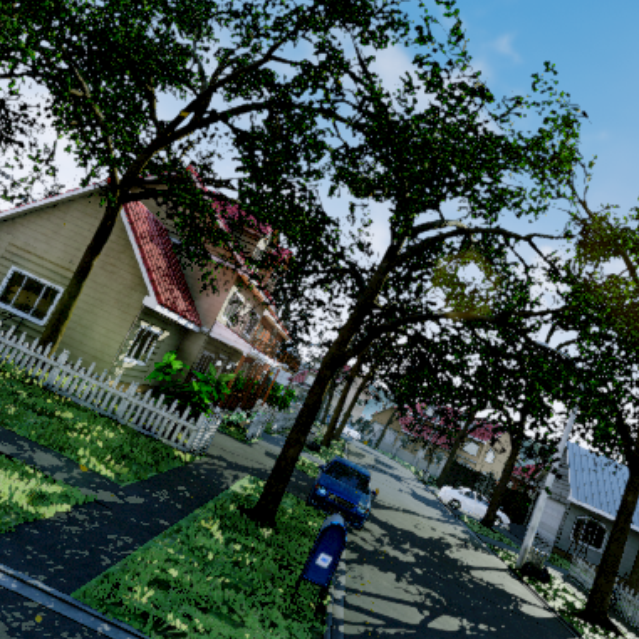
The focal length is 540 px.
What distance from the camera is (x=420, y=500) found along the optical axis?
30012 mm

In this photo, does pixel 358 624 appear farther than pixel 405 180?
No

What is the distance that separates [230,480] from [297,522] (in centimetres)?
225

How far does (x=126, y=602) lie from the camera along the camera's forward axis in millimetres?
6049

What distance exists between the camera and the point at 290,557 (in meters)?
9.73

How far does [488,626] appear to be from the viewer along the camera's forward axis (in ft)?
36.7

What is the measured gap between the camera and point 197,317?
2297cm

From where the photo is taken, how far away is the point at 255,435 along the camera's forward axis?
78.2 feet

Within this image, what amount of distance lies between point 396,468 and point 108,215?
3823cm

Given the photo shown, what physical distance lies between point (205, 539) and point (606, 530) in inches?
1157

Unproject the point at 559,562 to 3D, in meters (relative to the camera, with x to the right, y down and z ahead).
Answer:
(12.54, 12.60, 27.14)

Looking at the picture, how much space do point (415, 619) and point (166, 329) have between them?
1488cm

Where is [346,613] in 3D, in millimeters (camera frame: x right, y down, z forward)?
(470, 4657, 8640)

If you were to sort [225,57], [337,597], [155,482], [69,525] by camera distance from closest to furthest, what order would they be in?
[69,525], [337,597], [155,482], [225,57]

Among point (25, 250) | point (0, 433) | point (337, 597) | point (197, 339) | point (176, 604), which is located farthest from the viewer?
point (197, 339)

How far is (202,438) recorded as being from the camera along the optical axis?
48.2ft

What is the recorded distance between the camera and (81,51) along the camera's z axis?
49.7ft

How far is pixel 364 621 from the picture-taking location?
28.2 ft

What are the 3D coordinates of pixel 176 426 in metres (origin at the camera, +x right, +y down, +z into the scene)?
(-3.66, 2.80, 14.57)

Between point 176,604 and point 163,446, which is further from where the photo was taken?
point 163,446

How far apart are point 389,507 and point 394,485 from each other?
403 inches

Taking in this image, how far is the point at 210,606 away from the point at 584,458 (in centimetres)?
3225
